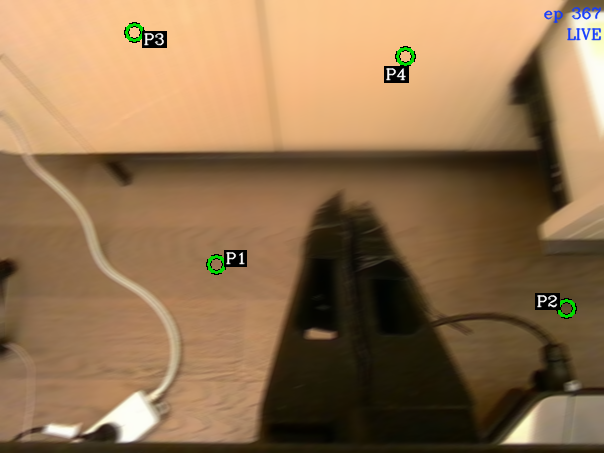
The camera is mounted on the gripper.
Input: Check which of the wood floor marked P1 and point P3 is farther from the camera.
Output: the wood floor marked P1
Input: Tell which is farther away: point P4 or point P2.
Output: point P2
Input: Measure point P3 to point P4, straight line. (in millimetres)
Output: 293 millimetres
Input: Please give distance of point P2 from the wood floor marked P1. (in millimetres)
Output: 605 millimetres
